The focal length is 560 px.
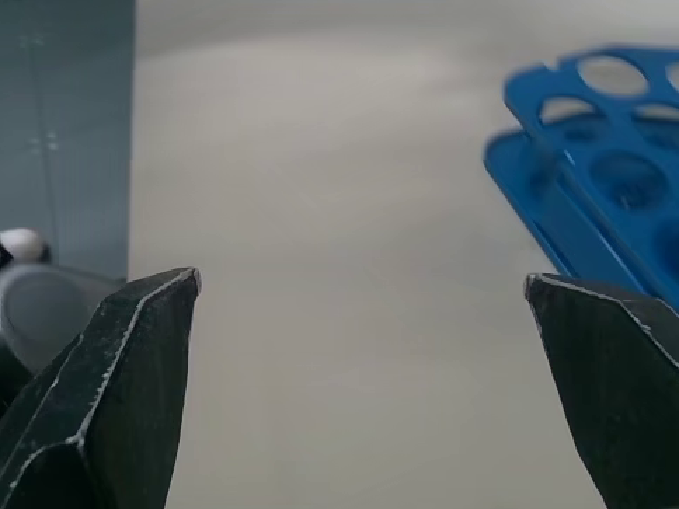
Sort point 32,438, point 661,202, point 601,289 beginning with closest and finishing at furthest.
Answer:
point 32,438 < point 601,289 < point 661,202

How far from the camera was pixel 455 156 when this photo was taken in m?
0.27

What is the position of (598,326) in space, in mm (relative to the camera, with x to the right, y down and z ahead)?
(37, 10, 80)

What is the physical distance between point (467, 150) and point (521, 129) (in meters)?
0.03

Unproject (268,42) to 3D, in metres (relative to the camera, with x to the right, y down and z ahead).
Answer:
(-0.041, -0.124, 0.318)

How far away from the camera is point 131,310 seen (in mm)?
74

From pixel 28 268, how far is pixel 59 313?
0.04m

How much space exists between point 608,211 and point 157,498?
179 millimetres

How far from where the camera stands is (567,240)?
22.3 cm

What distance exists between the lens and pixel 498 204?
251 mm

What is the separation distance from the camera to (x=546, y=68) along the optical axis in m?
0.24

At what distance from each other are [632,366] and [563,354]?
18mm

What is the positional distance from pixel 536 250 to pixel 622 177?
4.5 cm

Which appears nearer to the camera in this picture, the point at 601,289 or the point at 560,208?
the point at 601,289

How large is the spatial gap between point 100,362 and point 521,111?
20.2 centimetres

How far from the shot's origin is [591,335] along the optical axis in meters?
0.08

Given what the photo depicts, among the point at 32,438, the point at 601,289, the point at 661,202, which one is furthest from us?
the point at 661,202

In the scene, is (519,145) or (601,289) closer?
(601,289)

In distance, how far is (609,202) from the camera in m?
0.20

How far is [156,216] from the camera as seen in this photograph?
24.9 cm

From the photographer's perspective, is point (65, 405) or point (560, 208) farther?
point (560, 208)

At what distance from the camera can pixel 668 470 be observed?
0.07 m

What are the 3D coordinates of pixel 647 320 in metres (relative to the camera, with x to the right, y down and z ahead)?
(0.039, 0.008, 0.072)
